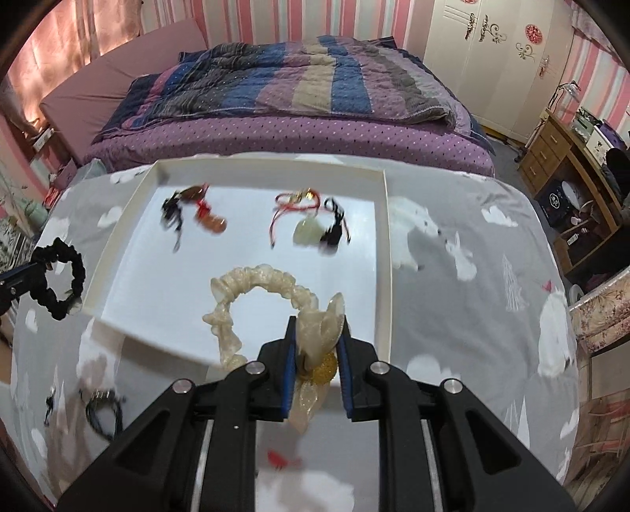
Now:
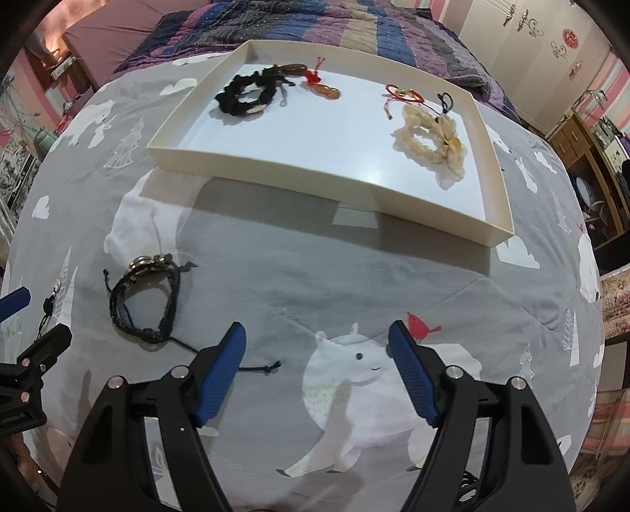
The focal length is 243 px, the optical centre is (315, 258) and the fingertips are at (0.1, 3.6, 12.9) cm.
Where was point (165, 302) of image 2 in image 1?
[115, 421]
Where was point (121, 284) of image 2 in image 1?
[90, 404]
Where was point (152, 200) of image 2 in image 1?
[98, 342]
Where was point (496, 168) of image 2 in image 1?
[388, 293]
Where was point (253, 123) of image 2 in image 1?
[153, 276]
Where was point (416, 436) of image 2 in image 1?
out of view
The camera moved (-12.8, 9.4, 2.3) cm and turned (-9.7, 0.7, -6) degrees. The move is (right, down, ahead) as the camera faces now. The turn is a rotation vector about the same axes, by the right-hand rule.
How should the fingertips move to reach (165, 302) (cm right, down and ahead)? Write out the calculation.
Same point in image 1: (115, 421)
Lens distortion: too large to triangulate
Estimated depth ≈ 15.2 cm
Right of the camera ≈ -11.0 cm
Down from the camera ≈ 3.2 cm
Offset = (right, down, depth) - fingertips = (-11.0, 3.2, 15.2) - (0.1, 3.6, 12.9) = (-11.1, -0.4, 2.3) cm
Would closing now pinch that exact spot? no
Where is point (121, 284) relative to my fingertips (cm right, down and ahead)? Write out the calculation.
Same point in image 1: (90, 404)
Lens distortion: too large to triangulate
Estimated depth ≈ 14.3 cm
Right of the camera ≈ -15.0 cm
Down from the camera ≈ 2.0 cm
Offset = (right, down, depth) - fingertips = (-15.0, 2.0, 14.3) - (0.1, 3.6, 12.9) = (-15.1, -1.6, 1.4) cm
Would closing now pinch that exact spot? no
